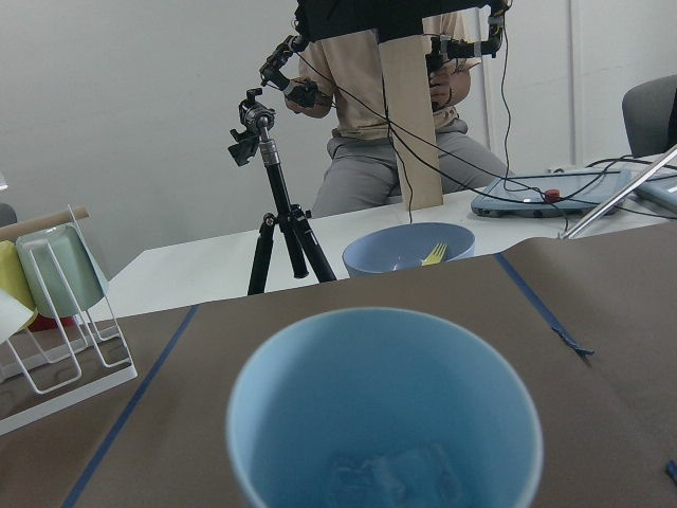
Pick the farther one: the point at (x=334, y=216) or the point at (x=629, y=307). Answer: The point at (x=334, y=216) is further.
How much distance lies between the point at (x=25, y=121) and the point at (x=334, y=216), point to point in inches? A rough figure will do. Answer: Close to 74 inches.
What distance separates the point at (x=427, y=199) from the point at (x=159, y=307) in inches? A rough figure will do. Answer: Around 26 inches.
